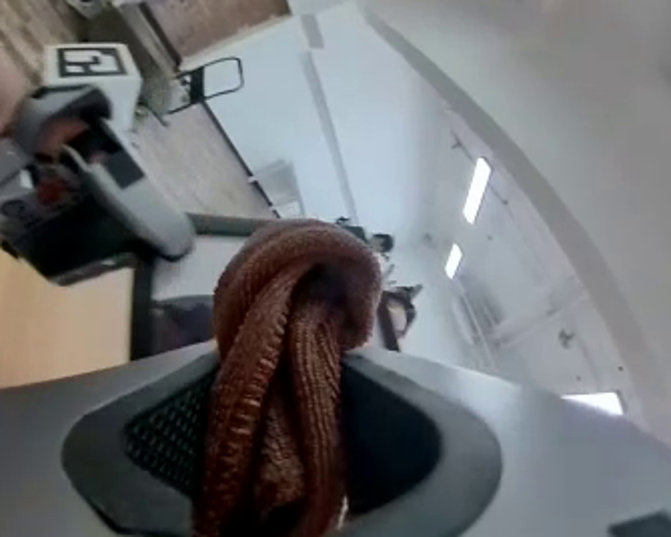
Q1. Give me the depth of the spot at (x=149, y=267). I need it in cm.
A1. 16.1 centimeters

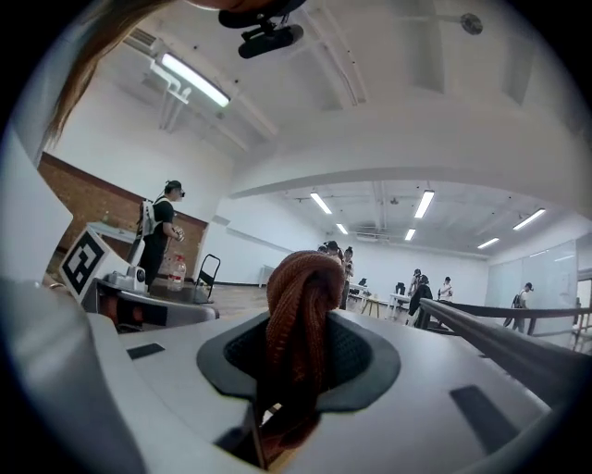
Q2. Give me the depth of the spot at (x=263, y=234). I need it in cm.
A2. 436.7 centimeters

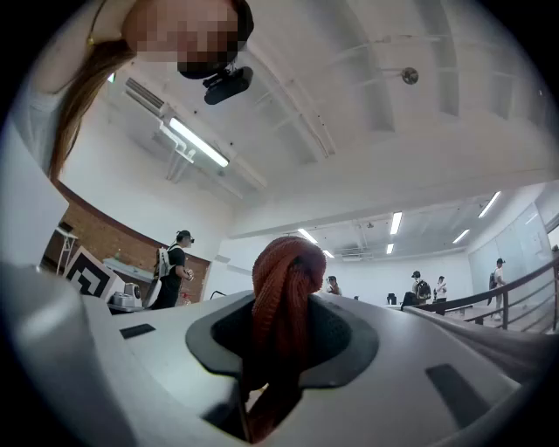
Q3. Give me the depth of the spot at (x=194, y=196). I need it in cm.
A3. 315.2 centimeters

